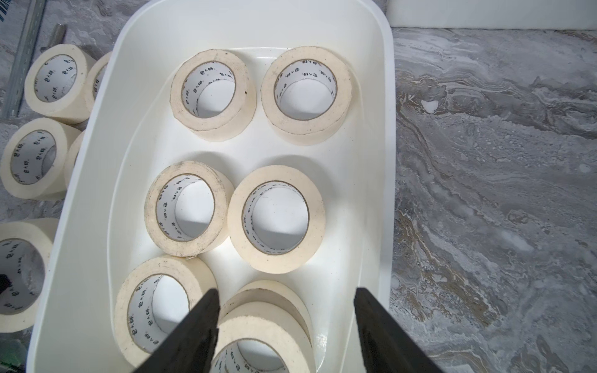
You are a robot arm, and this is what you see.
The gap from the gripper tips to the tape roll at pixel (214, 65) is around 320 mm.
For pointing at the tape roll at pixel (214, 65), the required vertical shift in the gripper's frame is up.
